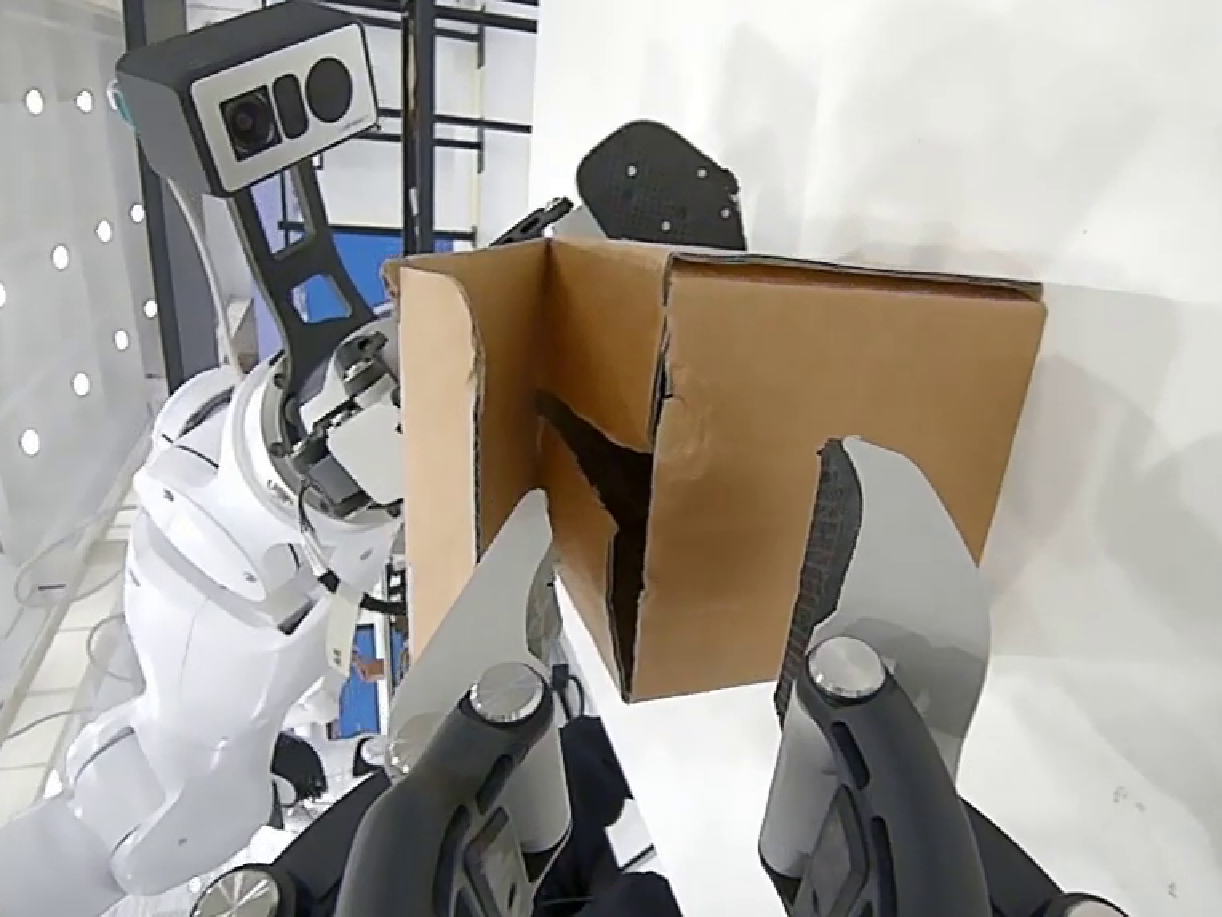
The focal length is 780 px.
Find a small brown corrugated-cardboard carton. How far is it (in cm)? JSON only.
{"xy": [661, 389], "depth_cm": 12.2}
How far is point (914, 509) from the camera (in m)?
0.100
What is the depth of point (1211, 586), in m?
0.122
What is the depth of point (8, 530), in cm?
457.7
